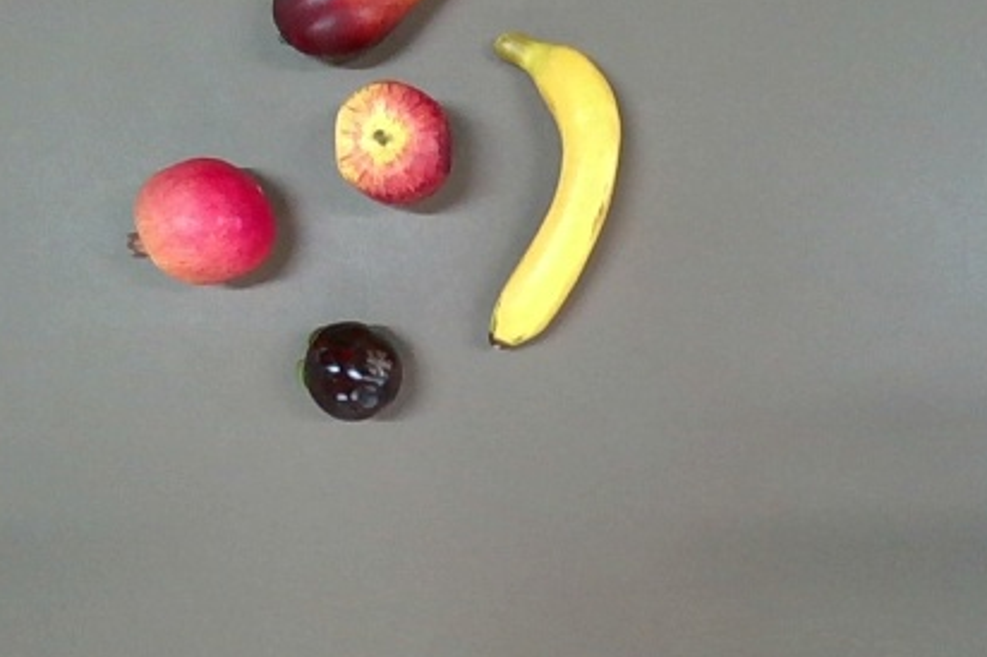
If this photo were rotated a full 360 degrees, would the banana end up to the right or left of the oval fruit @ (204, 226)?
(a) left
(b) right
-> b
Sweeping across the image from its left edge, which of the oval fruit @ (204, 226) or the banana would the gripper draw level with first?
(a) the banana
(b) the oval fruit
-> b
